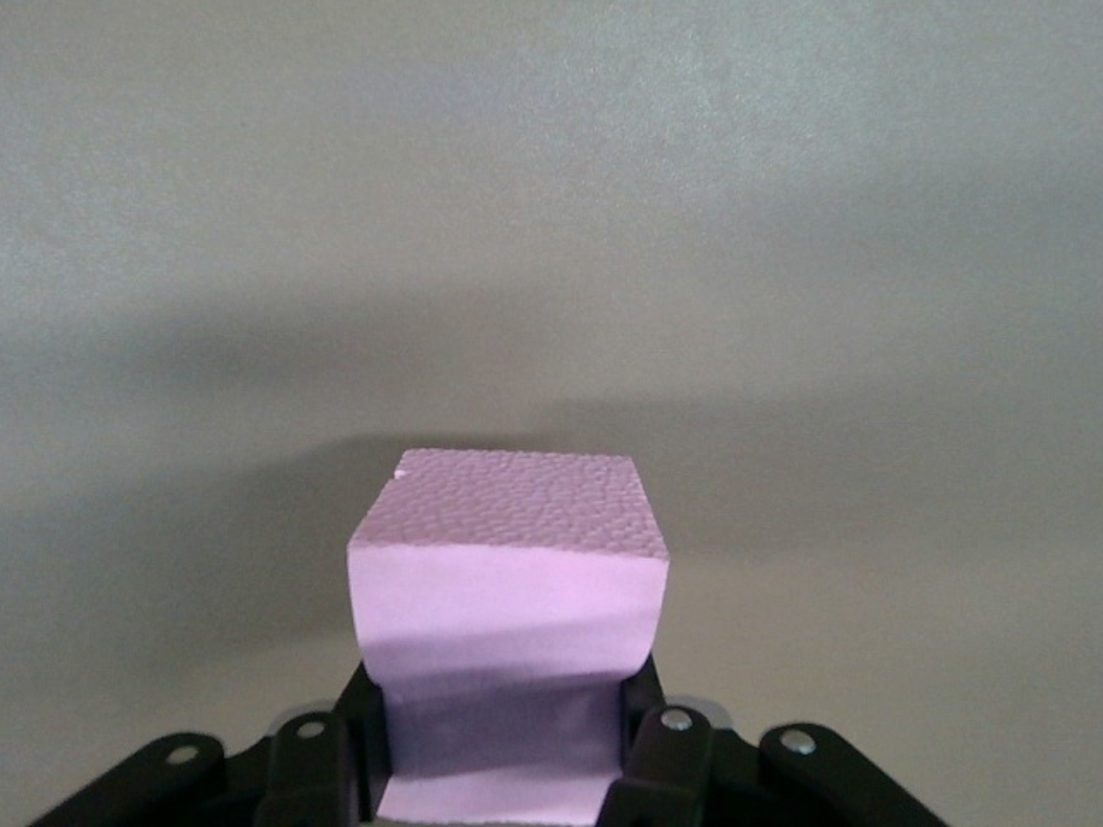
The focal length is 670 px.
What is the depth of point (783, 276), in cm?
22.6
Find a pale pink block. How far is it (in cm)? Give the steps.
Pixel: (507, 572)
Edges: (357, 633), (651, 641)
Size in the image = √((651 - 357)² + (641 - 633)²) = 294 px
Real size ≈ 5.4 cm
Depth = focal length · real size / size in the image = 670 · 5.4 / 294 = 12.3 cm
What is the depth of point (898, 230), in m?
0.225
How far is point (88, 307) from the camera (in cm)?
21.0
